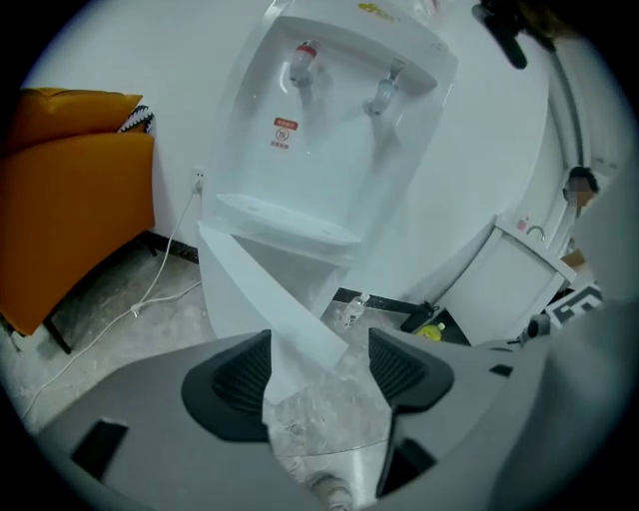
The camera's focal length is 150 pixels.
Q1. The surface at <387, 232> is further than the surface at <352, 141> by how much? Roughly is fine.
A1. approx. 37 centimetres

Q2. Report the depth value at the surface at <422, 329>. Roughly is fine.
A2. approx. 62 centimetres

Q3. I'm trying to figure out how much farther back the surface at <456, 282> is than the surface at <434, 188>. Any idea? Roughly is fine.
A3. approx. 23 centimetres

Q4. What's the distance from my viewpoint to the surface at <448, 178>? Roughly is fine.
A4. approx. 44 centimetres

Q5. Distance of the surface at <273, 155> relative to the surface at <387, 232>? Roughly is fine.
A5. approx. 50 centimetres

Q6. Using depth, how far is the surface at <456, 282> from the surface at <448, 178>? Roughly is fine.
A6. approx. 61 centimetres

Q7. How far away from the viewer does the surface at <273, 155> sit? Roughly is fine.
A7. approx. 19 centimetres

